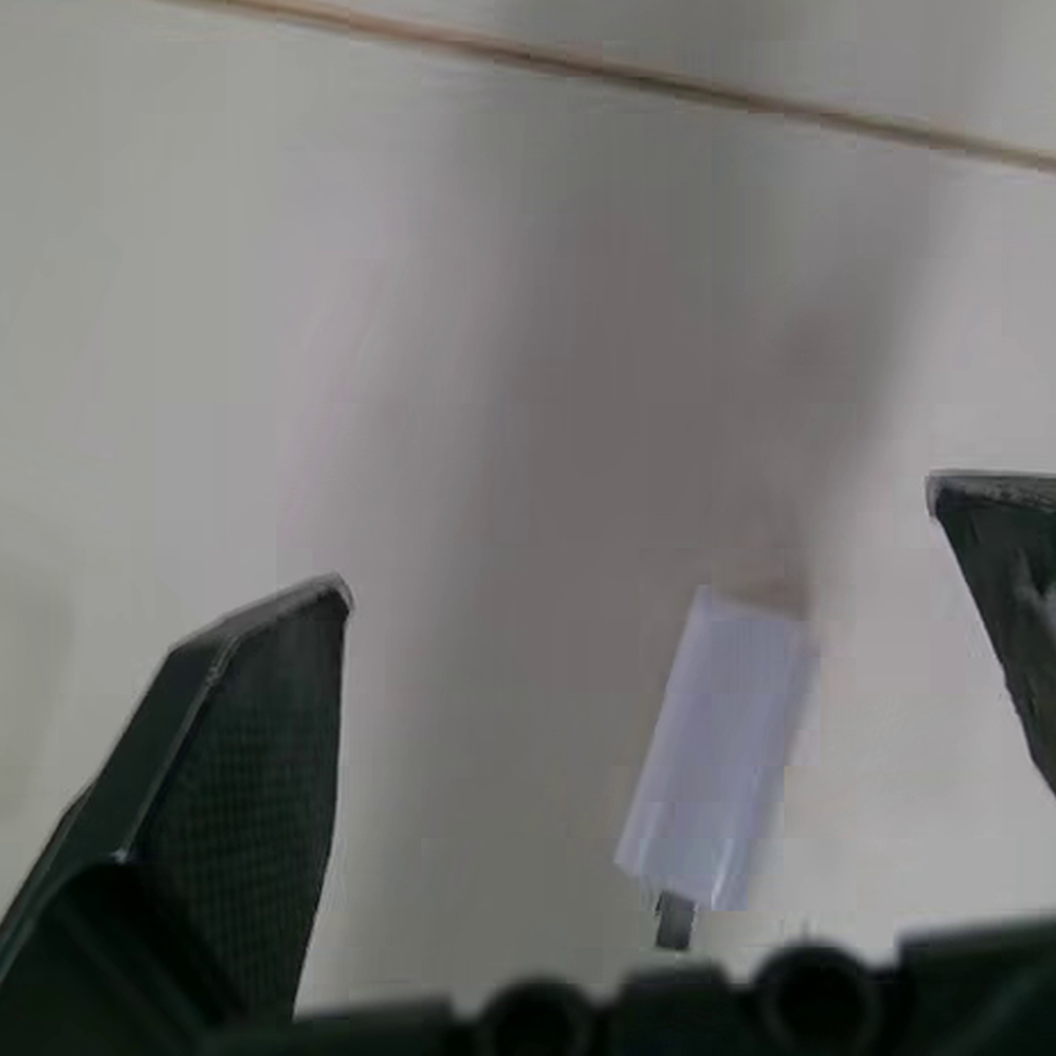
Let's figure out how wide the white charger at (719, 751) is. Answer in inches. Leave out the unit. 0.9
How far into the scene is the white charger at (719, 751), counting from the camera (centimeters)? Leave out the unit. 14.9
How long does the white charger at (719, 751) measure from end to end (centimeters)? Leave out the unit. 6.2
